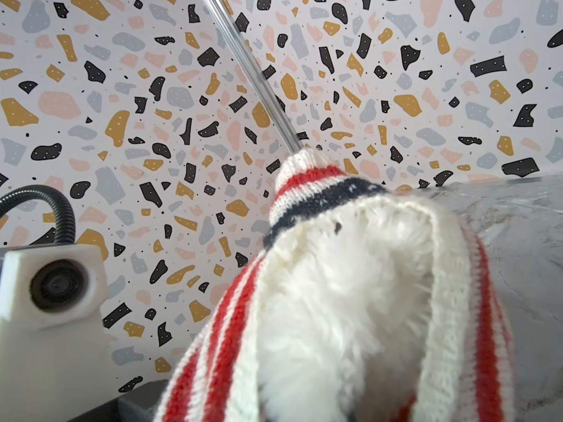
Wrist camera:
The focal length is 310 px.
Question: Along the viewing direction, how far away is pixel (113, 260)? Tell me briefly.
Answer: Depth: 67.0cm.

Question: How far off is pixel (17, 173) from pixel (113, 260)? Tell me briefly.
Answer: 21.8cm

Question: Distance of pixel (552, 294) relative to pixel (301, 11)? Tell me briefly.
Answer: Close to 65.9cm.

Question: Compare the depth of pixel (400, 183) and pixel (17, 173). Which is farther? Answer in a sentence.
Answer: It would be pixel (400, 183).

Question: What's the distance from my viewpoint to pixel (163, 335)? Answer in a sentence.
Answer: It's roughly 71.1cm from the lens.

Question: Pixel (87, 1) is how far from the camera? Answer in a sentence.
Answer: It's 67.0cm away.

